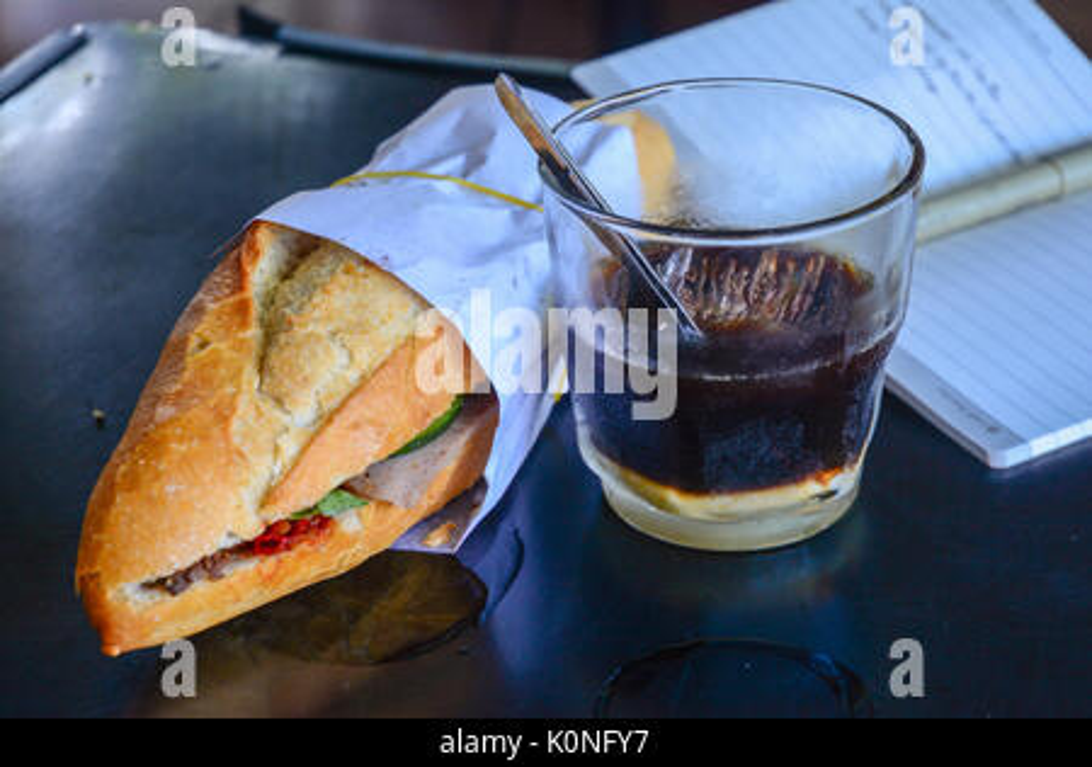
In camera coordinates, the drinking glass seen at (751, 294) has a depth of 18.5 inches.
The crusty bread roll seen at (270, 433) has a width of 2.5 inches.
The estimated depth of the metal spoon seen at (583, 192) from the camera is 18.8 inches.
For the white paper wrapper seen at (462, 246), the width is 4.0 inches.
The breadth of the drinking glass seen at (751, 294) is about 2.9 inches.
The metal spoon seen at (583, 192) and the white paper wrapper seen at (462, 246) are 1.8 inches apart.
